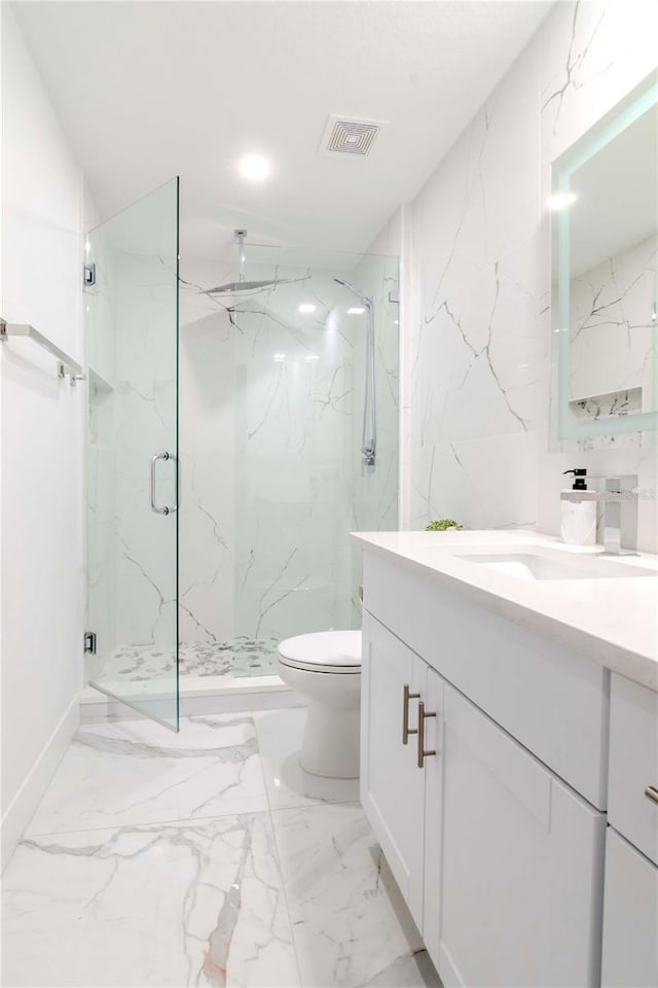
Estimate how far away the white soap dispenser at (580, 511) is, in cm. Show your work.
Edges: (578, 467), (578, 545)
Physical span ~ 18.5 cm
Span in pixels = 545 - 467 = 78 px
Focal length ~ 590 px
Distance = focal length * physical span / span in pixels = 590 * 18.5 / 78 = 139.9 cm
